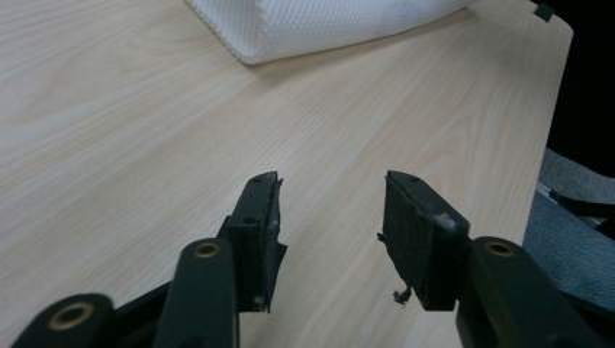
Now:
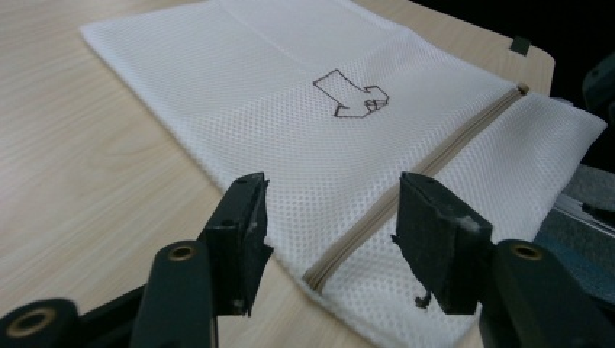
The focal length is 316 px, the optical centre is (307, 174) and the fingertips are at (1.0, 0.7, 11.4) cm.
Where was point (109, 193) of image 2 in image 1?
[152, 75]
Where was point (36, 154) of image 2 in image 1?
[72, 25]
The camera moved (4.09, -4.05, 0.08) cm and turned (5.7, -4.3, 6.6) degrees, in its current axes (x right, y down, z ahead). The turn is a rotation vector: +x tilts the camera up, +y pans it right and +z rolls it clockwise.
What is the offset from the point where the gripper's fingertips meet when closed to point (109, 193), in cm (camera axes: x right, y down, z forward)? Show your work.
Match in image 1: (152, 75)
Lens distortion: small
With the camera's turn undone = (152, 75) rotated by (-5.7, 4.3, -6.6) degrees = (176, 127)
Shift in x = 176 − 109 = 67 px
Pixels from centre = 176 − 307 = -131 px
Depth = (focal length × move right − pixels from centre × move ahead) ÷ shift = (316 × 4.09 − (-131) × 0.08) ÷ 67 = (1292.44 − (-10.48)) ÷ 67 = 1302.92 ÷ 67 = 19.4 cm
Right of the camera = (x − centre x) × depth ÷ focal length = (109 − 307) × 19.4 ÷ 316 = -12.2 cm
Down from the camera = (y − centre y) × depth ÷ focal length = (193 − 174) × 19.4 ÷ 316 = 1.2 cm
Offset = (right, down, depth) − fingertips = (-12.2, 1.2, 19.4) − (1.0, 0.7, 11.4) = (-13.2, 0.5, 8.0) cm
Is that point where the fingertips would close? no
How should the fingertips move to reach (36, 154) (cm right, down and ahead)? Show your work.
Match in image 1: (72, 25)
Lens distortion: small
With the camera's turn undone = (72, 25) rotated by (-5.7, 4.3, -6.6) degrees = (102, 92)
Shift in x = 102 − 36 = 66 px
Pixels from centre = 102 − 307 = -205 px
Depth = (focal length × move right − pixels from centre × move ahead) ÷ shift = (316 × 4.09 − (-205) × 0.08) ÷ 66 = (1292.44 − (-16.4)) ÷ 66 = 1308.84 ÷ 66 = 19.8 cm
Right of the camera ≈ -17.2 cm
Down from the camera ≈ -1.3 cm
Offset = (right, down, depth) − fingertips = (-17.2, -1.3, 19.8) − (1.0, 0.7, 11.4) = (-18.2, -2.0, 8.4) cm
Is that point where the fingertips would close? no
